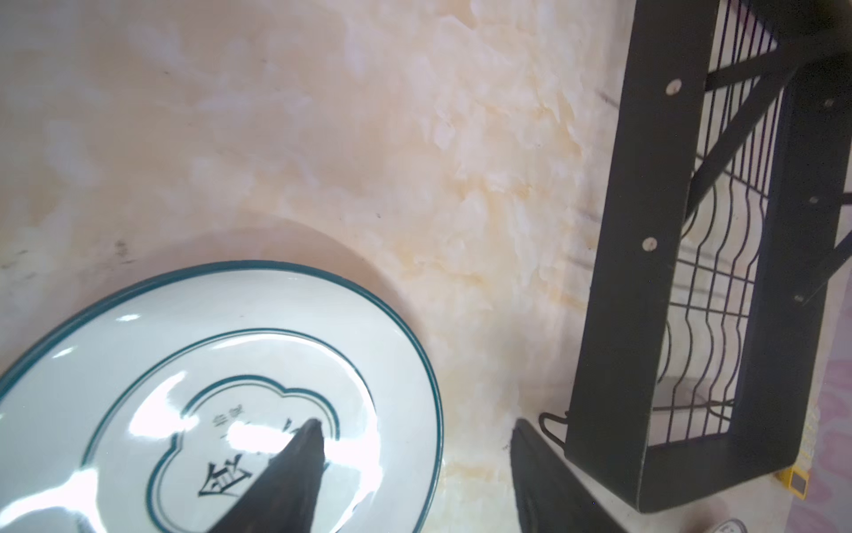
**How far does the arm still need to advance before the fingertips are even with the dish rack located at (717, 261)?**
202 mm

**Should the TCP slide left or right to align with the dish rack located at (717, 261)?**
right

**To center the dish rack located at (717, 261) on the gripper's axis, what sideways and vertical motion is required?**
right by 306 mm; down by 41 mm

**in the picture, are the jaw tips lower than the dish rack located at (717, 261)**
yes

